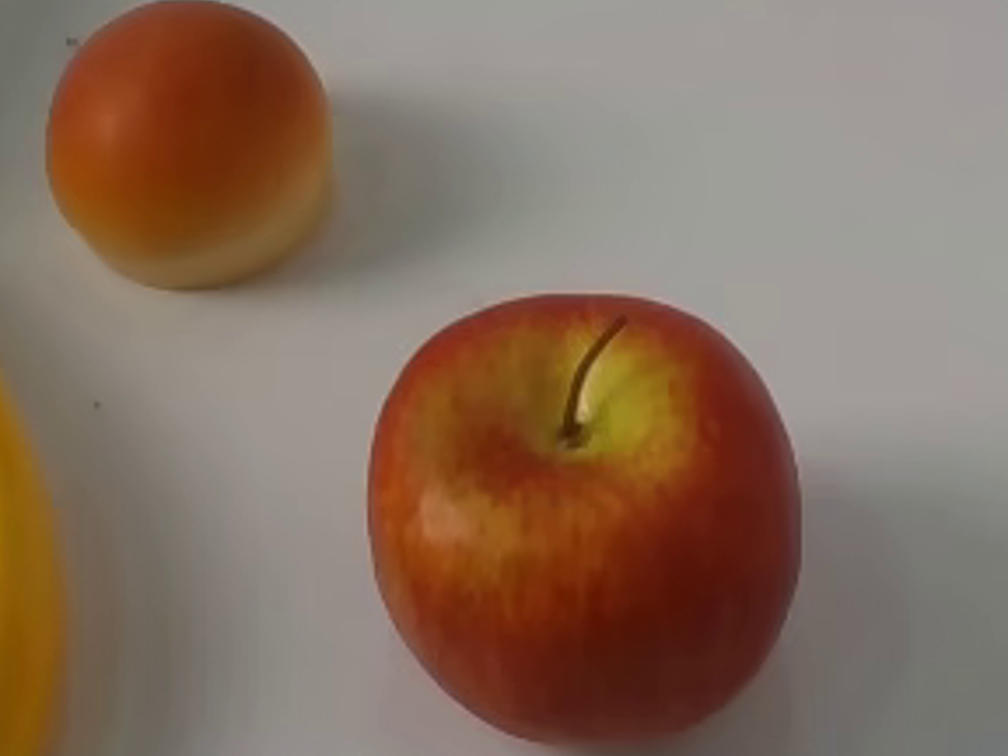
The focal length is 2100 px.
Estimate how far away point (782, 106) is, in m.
0.500
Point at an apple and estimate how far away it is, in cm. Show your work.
Pixel: (586, 519)
Edges: (584, 295), (584, 743)
Size in the image = 743 - 295 = 448 px
True size ≈ 7.8 cm
Distance from the camera = focal length × true size / size in the image = 2100 × 7.8 / 448 = 36.6 cm
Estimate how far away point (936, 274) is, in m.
0.462
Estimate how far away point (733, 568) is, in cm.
35.2
